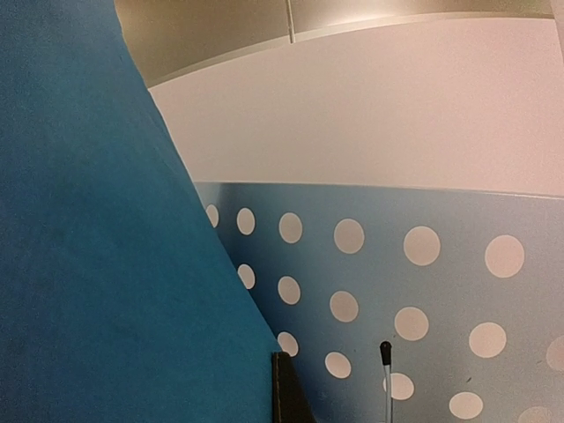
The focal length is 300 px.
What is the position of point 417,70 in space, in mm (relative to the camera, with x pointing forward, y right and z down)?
(409, 224, -225)

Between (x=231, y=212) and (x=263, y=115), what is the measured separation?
0.367m

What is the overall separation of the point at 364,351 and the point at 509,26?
1.683 feet

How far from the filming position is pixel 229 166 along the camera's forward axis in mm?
601

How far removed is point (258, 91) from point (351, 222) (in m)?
0.452

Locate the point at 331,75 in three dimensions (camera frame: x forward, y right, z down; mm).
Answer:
(474, 95, -232)

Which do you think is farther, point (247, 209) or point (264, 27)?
point (264, 27)

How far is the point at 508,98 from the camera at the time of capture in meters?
0.350

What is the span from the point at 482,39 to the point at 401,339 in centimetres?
46.9

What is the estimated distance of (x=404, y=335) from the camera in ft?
0.478

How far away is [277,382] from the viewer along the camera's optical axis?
2.88 inches

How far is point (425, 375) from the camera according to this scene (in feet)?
0.453

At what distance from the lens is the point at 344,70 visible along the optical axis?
46.3 cm

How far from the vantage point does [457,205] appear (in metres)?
0.123

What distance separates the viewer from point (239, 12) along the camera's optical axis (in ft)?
1.853

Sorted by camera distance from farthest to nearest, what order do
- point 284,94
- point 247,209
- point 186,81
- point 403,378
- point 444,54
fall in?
point 186,81, point 284,94, point 444,54, point 247,209, point 403,378

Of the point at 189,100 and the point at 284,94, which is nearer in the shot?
the point at 284,94
